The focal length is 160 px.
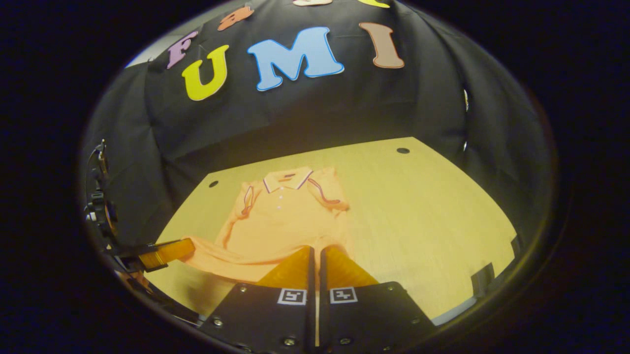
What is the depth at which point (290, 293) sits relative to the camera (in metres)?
0.063

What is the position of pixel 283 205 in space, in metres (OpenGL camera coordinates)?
(-0.087, -0.074, -0.417)

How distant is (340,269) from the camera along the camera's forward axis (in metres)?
0.096

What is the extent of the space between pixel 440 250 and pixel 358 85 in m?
0.649

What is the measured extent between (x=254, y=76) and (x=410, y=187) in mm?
715

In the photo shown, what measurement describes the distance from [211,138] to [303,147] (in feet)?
1.527

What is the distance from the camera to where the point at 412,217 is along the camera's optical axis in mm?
295

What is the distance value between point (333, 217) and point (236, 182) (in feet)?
1.449

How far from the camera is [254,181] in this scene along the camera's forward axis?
0.559m

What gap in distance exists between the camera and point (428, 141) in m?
0.599

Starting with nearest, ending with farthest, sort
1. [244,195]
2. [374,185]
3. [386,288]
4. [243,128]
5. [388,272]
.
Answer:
[386,288]
[388,272]
[374,185]
[244,195]
[243,128]

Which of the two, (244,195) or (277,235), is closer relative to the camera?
(277,235)

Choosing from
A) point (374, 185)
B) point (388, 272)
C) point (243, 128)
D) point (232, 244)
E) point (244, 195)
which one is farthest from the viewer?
point (243, 128)

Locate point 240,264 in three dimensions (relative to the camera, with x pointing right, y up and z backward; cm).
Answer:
(-13.6, -17.2, -22.6)

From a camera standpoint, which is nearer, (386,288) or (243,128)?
(386,288)

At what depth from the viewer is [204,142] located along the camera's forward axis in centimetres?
62.9

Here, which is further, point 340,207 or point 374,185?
point 374,185

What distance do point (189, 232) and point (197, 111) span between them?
2.026 ft

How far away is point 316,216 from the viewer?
363 millimetres

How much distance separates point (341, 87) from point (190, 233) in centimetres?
79.0

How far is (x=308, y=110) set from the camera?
22.45 inches

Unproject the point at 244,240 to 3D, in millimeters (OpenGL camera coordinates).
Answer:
(-167, -158, -323)

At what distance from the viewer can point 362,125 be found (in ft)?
2.033
